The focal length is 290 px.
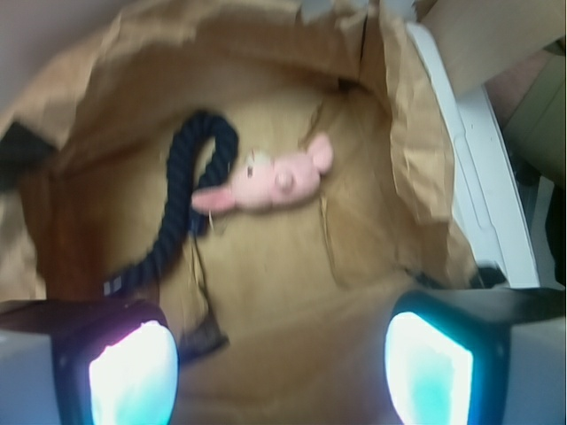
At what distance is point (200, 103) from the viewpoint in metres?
0.226

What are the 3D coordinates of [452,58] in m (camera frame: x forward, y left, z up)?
(0.228, -0.151, 0.130)

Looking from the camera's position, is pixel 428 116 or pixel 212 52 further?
pixel 212 52

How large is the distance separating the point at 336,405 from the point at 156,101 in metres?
0.278

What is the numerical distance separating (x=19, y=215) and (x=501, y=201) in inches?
13.48

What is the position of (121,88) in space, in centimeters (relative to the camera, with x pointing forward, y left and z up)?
(18.5, 9.6, 8.3)

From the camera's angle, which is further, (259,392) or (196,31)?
(259,392)

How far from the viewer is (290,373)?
231mm

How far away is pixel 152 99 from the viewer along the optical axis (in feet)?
0.694

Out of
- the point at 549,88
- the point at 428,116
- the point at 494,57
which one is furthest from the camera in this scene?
the point at 549,88

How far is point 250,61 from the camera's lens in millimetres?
210

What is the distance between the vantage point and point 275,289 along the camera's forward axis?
23.4 cm

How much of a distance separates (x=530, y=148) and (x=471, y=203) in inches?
10.80

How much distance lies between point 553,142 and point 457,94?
25.4 centimetres

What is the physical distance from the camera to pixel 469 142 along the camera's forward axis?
0.243 m

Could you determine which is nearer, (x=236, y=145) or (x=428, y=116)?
(x=428, y=116)

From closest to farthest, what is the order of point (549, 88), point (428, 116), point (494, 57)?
point (428, 116), point (494, 57), point (549, 88)

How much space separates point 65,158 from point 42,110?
0.285 feet

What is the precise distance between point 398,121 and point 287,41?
0.288 ft

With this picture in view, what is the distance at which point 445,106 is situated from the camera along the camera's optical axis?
0.239 m

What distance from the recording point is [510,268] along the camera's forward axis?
24.2 cm

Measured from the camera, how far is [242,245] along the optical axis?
0.235 metres

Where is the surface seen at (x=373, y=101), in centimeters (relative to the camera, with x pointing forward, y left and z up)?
(21.8, -7.9, 8.7)
